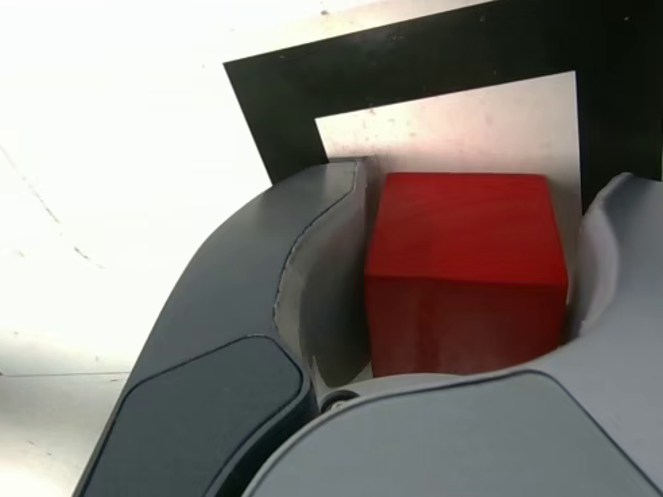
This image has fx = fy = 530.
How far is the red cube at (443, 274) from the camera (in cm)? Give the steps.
Actual size ≈ 4.0 cm
Edge pixels: (365, 274), (566, 274)
Apparent size = 566 − 365 = 201 px
Depth = focal length × actual size ÷ apparent size = 530 × 4.0 ÷ 201 = 10.5 cm
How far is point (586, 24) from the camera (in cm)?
10.9
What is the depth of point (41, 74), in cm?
13.8
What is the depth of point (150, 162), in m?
0.149
